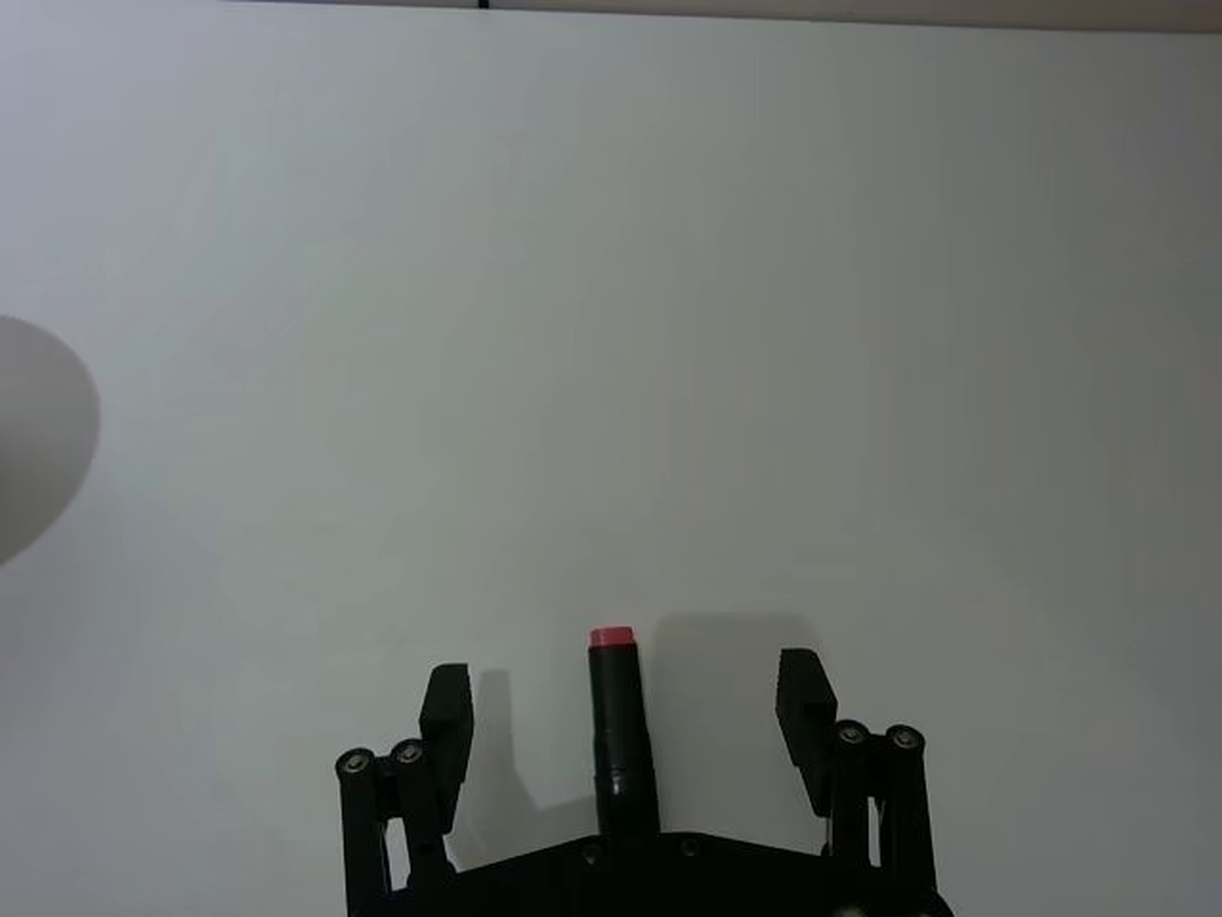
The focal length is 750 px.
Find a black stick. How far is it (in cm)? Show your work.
Position in the image: (615, 734)
Edge pixels: (594, 734), (647, 729)
Span in the image = √((647 - 594)² + (734 - 729)²) = 53 px
Real span ≈ 1.5 cm
Distance = focal length · real span / span in the image = 750 · 1.5 / 53 = 21.2 cm
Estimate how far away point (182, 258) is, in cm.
26.4
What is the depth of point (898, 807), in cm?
13.5
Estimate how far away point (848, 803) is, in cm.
13.8
